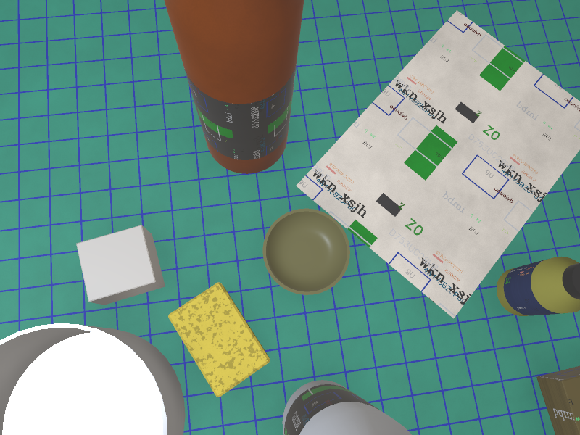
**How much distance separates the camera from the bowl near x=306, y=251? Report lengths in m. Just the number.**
0.475

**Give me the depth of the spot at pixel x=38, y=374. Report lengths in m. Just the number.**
0.433

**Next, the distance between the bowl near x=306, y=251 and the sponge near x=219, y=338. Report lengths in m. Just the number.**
0.123

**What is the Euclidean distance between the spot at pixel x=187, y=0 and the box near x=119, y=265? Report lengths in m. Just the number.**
0.250

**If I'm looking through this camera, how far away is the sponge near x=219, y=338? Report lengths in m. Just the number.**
0.416

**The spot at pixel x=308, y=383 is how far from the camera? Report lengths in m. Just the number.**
0.445

